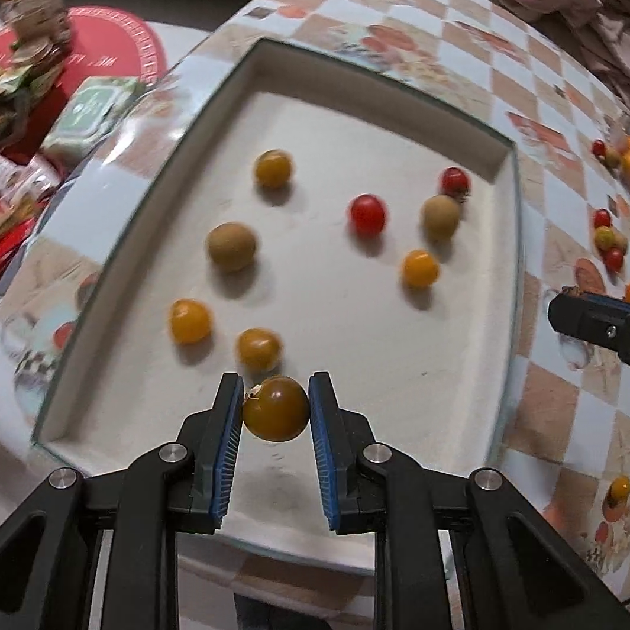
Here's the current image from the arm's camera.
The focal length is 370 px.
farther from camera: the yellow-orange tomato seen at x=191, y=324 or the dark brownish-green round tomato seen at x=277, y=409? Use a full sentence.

Comparing how far the yellow-orange tomato seen at x=191, y=324 and the dark brownish-green round tomato seen at x=277, y=409 are from the camera, the farther is the yellow-orange tomato.

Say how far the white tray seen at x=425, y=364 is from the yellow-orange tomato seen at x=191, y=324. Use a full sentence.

Between the white tray seen at x=425, y=364 and the yellow-orange tomato seen at x=191, y=324, the distance is 5.1 inches.

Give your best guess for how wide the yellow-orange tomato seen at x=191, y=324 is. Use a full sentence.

The breadth of the yellow-orange tomato seen at x=191, y=324 is about 0.8 inches.

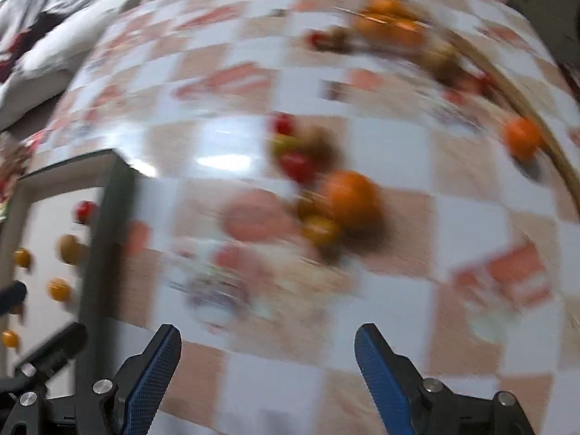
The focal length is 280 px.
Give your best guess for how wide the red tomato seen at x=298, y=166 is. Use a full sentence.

The breadth of the red tomato seen at x=298, y=166 is about 1.0 inches.

